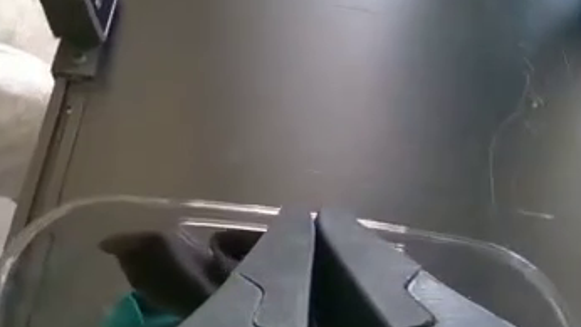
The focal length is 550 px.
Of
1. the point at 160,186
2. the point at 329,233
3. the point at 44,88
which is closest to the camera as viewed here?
the point at 329,233

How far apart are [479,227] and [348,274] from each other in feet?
0.778

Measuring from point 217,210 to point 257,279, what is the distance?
212 mm

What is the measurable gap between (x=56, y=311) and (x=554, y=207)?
10.35 inches

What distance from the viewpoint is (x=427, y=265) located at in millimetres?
283

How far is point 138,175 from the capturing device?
0.286 meters

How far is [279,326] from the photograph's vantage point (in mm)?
62

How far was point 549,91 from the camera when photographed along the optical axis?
1.115 feet

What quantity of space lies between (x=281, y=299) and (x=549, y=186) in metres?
0.283

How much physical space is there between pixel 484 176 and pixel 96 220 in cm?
20.9

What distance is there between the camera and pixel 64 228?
27.1cm

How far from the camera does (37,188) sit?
0.279m

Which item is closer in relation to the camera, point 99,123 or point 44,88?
point 99,123

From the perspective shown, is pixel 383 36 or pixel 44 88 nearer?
pixel 383 36

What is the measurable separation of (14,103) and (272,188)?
1.158ft

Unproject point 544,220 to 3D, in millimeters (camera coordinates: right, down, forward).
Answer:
(136, 30, 302)

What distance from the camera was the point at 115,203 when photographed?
279 millimetres

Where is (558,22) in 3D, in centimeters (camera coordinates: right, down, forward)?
(17.6, -9.3, 36.5)

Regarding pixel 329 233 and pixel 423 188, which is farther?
pixel 423 188

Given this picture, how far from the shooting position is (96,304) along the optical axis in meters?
0.258

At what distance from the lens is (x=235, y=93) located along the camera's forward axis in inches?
12.35

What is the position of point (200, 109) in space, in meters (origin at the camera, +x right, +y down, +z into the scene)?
(-0.051, -0.030, 0.306)

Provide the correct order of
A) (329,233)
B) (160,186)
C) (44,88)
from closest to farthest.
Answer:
(329,233) < (160,186) < (44,88)
